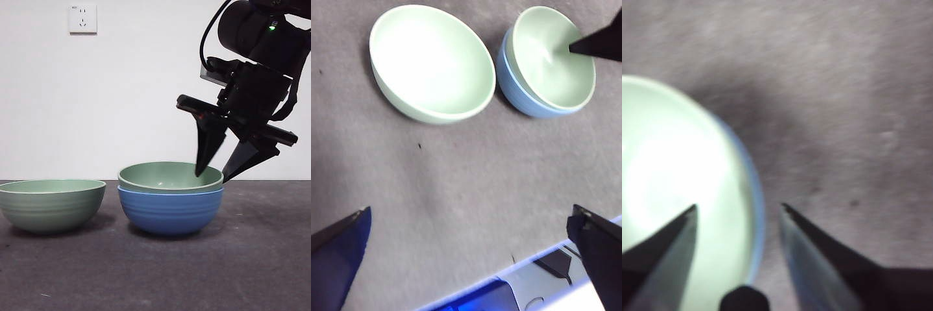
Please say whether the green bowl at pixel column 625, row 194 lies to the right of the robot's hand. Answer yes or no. no
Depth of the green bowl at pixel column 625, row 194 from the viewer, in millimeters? 201
